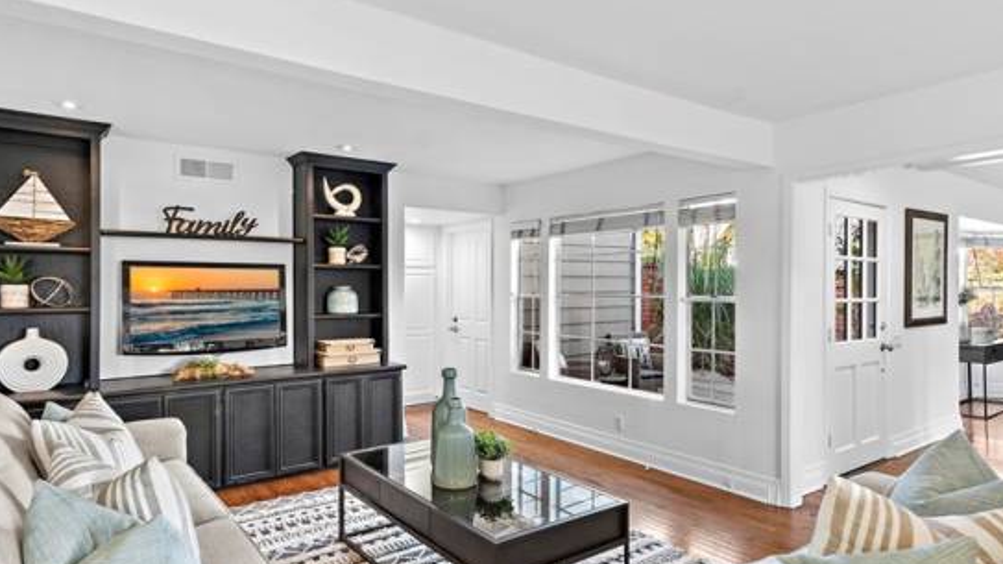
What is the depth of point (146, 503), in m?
1.69
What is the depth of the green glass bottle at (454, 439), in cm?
262.3
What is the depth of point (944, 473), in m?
1.63
